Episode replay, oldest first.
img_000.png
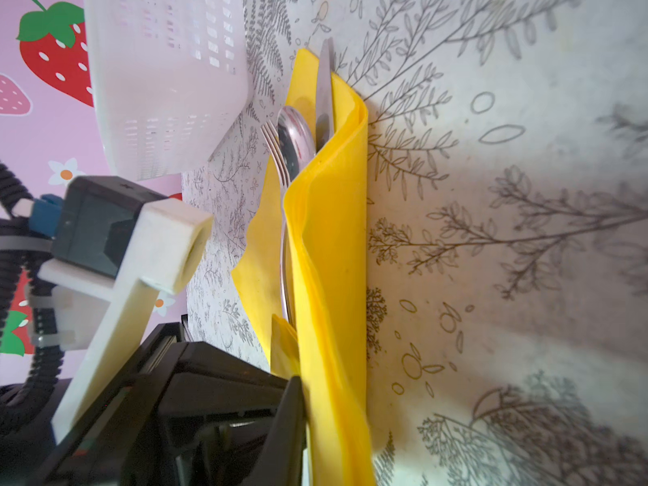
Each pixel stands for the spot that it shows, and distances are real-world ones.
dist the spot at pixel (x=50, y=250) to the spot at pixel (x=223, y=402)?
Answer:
Approx. 9.0 centimeters.
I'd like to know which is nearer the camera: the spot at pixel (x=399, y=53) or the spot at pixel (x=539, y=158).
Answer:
The spot at pixel (x=539, y=158).
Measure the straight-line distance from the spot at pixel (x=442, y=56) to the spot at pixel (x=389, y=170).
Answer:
Approx. 3.9 centimeters.
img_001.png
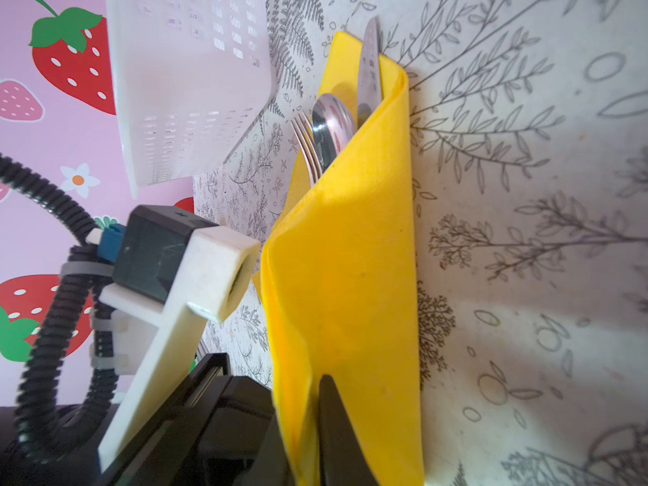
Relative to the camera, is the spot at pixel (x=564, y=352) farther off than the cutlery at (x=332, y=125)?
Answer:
No.
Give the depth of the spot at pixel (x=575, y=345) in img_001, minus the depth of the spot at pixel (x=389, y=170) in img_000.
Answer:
-3.6 centimeters.
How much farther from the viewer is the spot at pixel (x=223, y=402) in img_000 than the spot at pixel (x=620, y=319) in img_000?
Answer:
Approx. 5.2 centimeters.
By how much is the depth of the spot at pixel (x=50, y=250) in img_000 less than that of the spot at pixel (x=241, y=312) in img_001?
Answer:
23.0 centimeters.
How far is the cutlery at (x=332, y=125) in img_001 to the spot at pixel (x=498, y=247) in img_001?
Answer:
Approx. 8.8 centimeters.
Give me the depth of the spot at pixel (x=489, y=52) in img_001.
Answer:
Approx. 8.9 centimeters.
